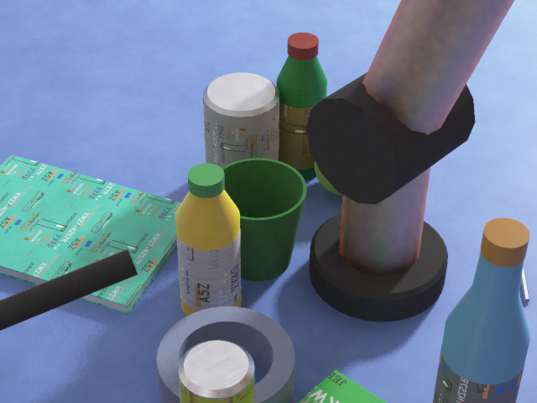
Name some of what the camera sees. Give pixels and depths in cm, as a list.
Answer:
- bottle (208, 243): 90.5 cm
- can (241, 118): 102.8 cm

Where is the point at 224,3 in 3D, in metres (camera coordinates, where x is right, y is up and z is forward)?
(-0.057, 0.254, 1.400)

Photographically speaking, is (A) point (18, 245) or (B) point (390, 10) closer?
(A) point (18, 245)

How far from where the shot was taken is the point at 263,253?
0.979 meters

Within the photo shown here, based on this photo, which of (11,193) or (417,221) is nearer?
(417,221)

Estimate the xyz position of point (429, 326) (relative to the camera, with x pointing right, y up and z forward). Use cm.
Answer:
(14.2, -11.0, 96.6)

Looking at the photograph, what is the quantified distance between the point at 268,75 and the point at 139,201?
0.276 metres

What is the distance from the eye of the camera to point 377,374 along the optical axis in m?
0.923

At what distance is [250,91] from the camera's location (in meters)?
1.053

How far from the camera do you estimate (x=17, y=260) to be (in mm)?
1012

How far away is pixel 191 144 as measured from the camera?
116.9cm

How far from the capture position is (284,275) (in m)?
1.015

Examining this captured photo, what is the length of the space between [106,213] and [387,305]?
29.6 cm

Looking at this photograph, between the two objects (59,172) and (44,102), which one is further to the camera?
(44,102)

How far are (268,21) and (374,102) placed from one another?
1.791 ft

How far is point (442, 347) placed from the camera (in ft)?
2.577

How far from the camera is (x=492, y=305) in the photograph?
2.415 ft

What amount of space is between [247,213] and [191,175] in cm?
15.4
